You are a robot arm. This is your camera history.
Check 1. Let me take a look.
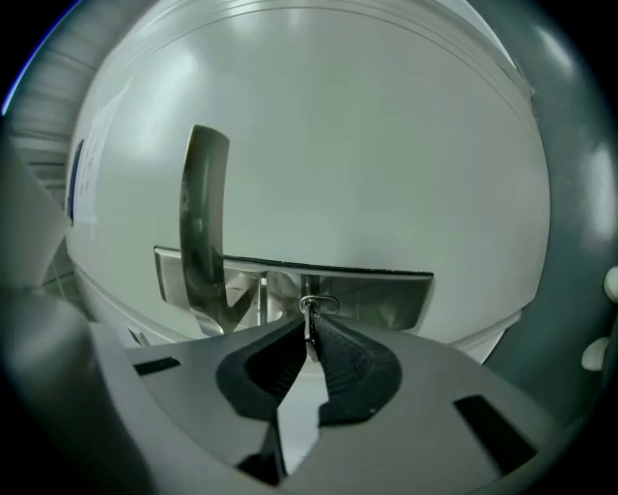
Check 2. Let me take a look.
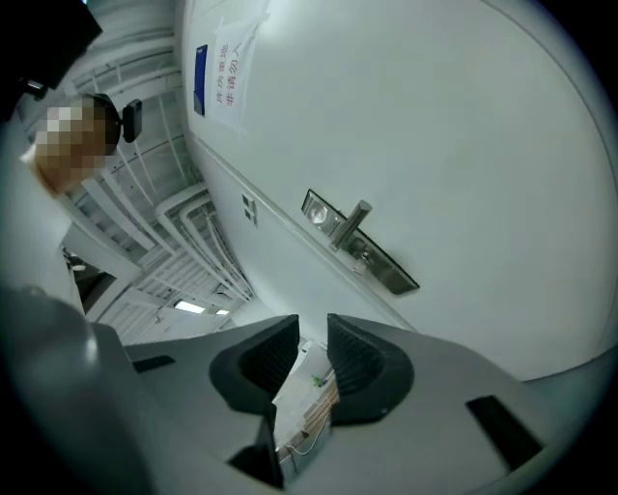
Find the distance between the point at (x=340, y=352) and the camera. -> ~8.6 cm
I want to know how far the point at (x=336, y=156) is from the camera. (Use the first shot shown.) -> ~12.5 cm
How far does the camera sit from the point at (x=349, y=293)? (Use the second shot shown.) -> ~55.8 cm
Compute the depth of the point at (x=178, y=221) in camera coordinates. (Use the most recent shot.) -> ~126.1 cm
